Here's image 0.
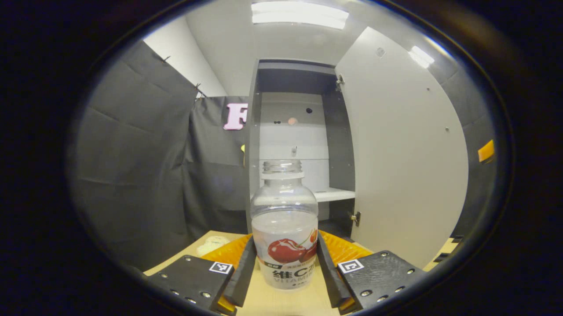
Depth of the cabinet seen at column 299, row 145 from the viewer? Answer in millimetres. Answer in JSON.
{"answer_mm": 729}
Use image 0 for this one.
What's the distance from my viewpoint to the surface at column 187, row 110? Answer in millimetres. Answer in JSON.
{"answer_mm": 1063}
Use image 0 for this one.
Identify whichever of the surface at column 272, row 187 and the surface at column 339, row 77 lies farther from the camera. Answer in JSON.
{"answer": "surface at column 339, row 77"}
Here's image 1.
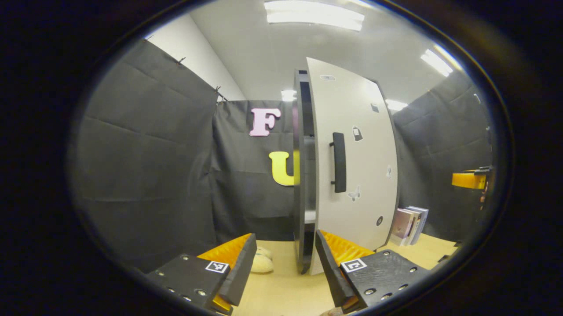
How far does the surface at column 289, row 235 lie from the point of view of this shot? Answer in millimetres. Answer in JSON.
{"answer_mm": 984}
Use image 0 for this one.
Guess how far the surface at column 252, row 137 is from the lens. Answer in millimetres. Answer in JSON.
{"answer_mm": 465}
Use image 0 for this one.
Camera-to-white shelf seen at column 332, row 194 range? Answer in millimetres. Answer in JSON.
{"answer_mm": 436}
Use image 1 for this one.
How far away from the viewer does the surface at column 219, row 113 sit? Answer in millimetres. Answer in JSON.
{"answer_mm": 1242}
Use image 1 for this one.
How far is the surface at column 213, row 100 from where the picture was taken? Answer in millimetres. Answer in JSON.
{"answer_mm": 1183}
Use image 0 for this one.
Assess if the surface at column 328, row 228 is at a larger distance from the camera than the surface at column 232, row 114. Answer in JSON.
{"answer": false}
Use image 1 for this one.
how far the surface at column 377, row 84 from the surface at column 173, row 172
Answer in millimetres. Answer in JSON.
{"answer_mm": 1264}
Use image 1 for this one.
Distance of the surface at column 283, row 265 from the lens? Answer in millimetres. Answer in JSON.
{"answer_mm": 513}
